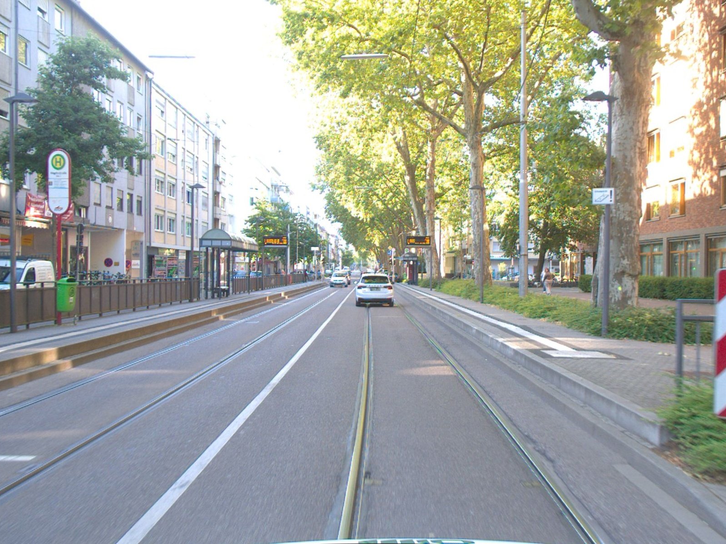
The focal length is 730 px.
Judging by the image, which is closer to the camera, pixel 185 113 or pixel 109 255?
pixel 109 255

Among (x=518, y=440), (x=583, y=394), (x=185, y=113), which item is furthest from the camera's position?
(x=185, y=113)

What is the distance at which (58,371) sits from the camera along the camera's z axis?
35.8 feet

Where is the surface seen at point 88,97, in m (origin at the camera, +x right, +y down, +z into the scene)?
(-11.18, -6.80, 30.06)

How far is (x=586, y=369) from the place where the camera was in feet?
28.9

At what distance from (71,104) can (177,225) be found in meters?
34.2

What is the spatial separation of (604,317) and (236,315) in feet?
46.4

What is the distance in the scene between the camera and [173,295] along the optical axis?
27.2 metres

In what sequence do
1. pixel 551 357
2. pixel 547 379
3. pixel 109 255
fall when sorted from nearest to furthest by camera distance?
pixel 547 379 → pixel 551 357 → pixel 109 255

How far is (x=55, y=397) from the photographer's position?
29.7 ft

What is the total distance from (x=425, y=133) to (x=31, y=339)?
149 feet

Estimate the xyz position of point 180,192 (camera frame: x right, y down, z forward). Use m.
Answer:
(-15.58, -6.50, 62.83)

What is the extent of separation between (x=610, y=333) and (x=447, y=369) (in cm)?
420

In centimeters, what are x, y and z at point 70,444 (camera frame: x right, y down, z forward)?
(-260, 146, 658)

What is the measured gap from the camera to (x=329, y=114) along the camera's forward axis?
2012 inches

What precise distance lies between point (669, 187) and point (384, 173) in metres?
41.9

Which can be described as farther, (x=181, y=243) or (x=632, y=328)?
(x=181, y=243)

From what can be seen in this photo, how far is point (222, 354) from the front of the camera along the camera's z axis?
1356cm

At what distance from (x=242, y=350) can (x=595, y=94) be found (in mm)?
8349

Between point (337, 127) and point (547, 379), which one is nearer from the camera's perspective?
point (547, 379)

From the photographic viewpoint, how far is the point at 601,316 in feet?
48.6

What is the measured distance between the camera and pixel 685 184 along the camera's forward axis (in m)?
38.1

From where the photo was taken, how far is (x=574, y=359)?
977cm
